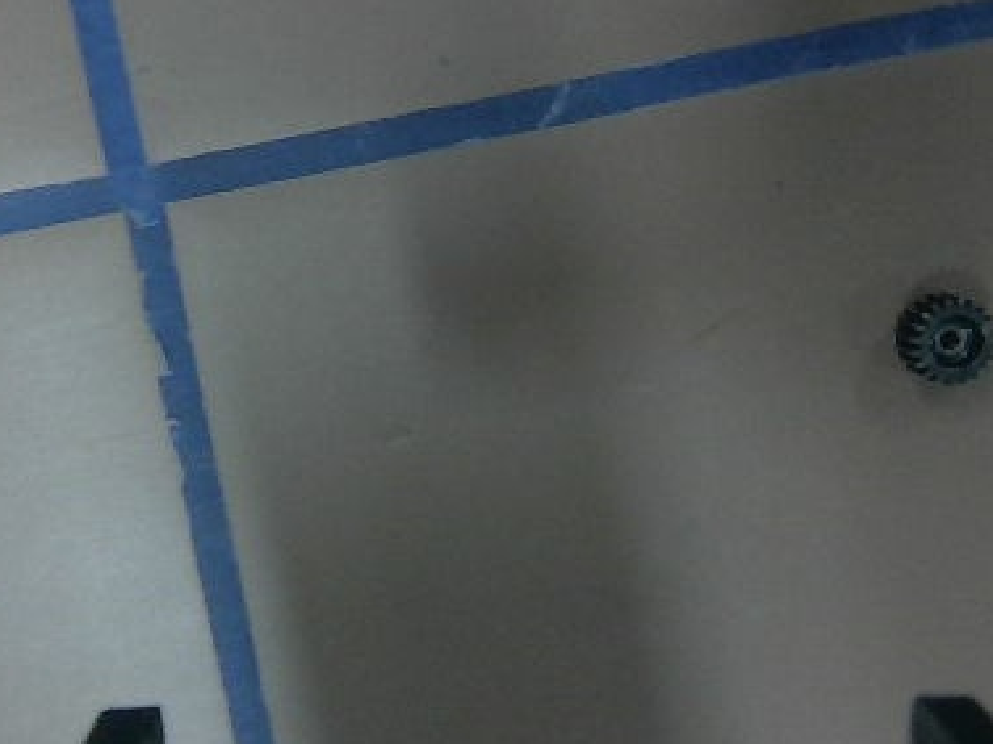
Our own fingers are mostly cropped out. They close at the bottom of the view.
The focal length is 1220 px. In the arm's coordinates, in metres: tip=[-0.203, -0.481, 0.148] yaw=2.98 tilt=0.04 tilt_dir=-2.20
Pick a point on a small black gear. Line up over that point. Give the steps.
Small black gear: at (944, 332)
Spot straight below the gripper: (479, 476)
Gap right in the image ≈ 0.115 m
Gap up in the image ≈ 0.034 m
Image right, in the arm's axes = (cos(yaw), sin(yaw)) = (cos(2.98), sin(2.98)) = (-0.987, 0.161)
Image up, in the arm's axes = (-sin(yaw), cos(yaw)) = (-0.161, -0.987)
Move = gap right × image right + gap up × image up = 0.115 × (-0.987, 0.161) + 0.034 × (-0.161, -0.987) = (-0.119, -0.015) m
Goal = tip + move = (-0.203, -0.481) + (-0.119, -0.015) = (-0.322, -0.496) m
Length of the move = √((-0.119)² + (-0.015)²) = 0.120 m
Lined up already (within 0.02 m)? 0.120 ≥ 0.02, so no
